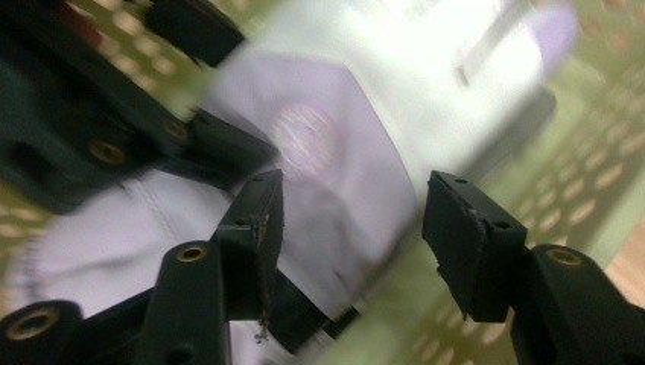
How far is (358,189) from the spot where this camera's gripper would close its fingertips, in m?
0.006

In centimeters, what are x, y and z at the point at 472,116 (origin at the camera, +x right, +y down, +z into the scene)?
(5.1, -2.2, 11.1)

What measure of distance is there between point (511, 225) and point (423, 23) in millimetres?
86

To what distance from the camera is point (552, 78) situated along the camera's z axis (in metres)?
0.180

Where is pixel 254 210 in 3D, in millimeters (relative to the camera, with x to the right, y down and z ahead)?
(-14, 6, 71)

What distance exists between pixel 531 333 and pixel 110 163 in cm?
9.6

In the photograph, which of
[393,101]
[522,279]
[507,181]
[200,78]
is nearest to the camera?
[522,279]

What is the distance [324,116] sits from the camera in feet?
0.384

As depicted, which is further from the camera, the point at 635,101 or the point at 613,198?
the point at 635,101

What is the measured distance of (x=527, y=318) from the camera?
0.061 metres

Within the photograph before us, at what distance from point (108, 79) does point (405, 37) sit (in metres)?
0.095

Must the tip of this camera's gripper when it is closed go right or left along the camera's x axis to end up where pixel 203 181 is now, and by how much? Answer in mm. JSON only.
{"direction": "left", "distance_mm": 49}

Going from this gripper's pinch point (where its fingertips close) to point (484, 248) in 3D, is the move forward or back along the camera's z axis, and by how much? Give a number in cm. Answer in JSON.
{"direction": "back", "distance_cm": 4.7}

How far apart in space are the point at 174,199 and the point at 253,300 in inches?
2.47

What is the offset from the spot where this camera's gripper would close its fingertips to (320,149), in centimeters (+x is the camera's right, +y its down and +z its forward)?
(-0.9, -1.8, 0.4)

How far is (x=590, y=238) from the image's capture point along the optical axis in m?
0.085

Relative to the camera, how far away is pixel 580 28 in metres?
0.176

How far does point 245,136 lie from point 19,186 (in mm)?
60

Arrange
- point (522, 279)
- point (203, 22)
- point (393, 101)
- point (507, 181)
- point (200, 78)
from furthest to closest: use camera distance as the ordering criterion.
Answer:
point (200, 78) → point (507, 181) → point (203, 22) → point (393, 101) → point (522, 279)

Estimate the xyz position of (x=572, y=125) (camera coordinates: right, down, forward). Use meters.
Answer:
(0.132, -0.030, 0.173)

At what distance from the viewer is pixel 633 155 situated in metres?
0.099

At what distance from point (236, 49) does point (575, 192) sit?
15.0 centimetres

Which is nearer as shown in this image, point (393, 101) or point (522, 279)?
point (522, 279)

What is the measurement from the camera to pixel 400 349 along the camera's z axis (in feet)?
0.480

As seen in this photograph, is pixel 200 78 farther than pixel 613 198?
Yes

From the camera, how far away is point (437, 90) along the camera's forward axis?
114 mm

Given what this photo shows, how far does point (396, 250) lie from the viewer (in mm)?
108
